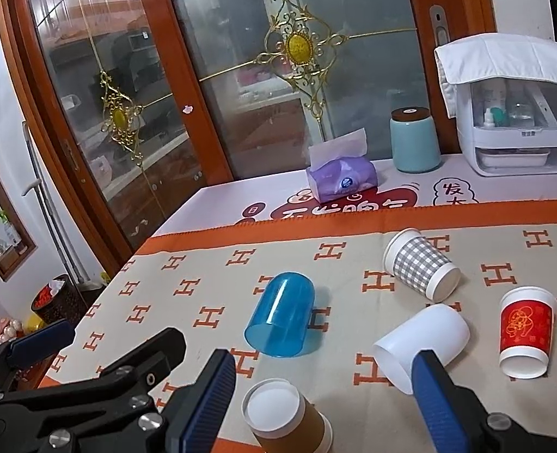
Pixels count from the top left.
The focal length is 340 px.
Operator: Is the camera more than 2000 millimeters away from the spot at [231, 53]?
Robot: Nope
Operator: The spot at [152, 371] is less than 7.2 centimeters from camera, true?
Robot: Nope
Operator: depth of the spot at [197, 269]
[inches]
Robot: 25.2 inches
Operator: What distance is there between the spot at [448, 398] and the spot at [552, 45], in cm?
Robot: 73.3 centimeters
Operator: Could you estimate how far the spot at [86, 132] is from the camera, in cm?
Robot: 121.2 centimeters
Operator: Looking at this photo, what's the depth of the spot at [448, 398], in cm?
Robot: 7.4 centimeters
